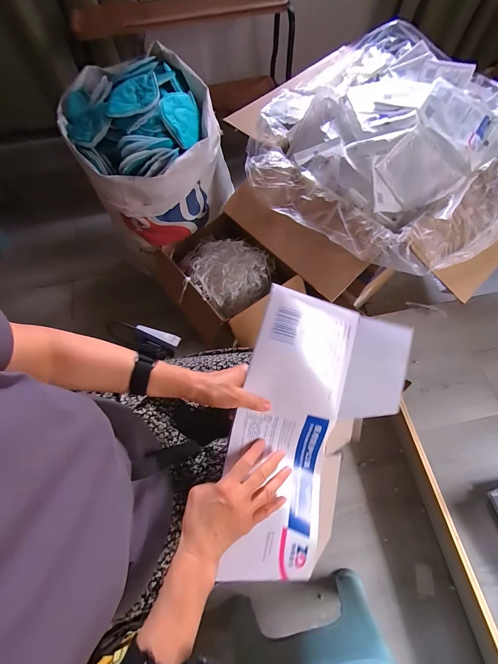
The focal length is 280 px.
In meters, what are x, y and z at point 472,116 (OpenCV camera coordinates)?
(0.489, -0.472, 0.618)

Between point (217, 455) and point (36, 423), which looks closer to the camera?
point (36, 423)

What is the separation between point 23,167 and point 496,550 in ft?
7.207

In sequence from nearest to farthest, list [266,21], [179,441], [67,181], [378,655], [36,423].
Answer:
1. [36,423]
2. [179,441]
3. [378,655]
4. [266,21]
5. [67,181]

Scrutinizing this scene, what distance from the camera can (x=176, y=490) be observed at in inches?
17.30

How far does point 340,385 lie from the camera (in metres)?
0.482

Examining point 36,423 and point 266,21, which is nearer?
point 36,423

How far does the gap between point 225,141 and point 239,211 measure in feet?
1.651

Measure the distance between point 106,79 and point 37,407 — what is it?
80.3 cm

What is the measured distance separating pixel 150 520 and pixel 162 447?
3.87 inches

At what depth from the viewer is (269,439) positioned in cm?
45.9

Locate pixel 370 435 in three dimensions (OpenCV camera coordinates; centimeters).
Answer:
(41.1, 35.1, 96.1)

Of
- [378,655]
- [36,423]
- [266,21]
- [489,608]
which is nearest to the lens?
[36,423]

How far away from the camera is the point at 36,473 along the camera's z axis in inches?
8.01

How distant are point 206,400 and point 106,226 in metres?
1.163

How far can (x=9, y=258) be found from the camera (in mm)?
1203

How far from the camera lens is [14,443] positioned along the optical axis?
198mm

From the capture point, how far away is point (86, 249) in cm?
126.9

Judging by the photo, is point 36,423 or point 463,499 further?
point 463,499

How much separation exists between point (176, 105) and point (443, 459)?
1.144 metres

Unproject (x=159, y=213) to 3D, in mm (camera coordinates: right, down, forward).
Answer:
(-223, -297, 706)

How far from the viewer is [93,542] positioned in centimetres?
23.1

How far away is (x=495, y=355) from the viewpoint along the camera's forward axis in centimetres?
92.0
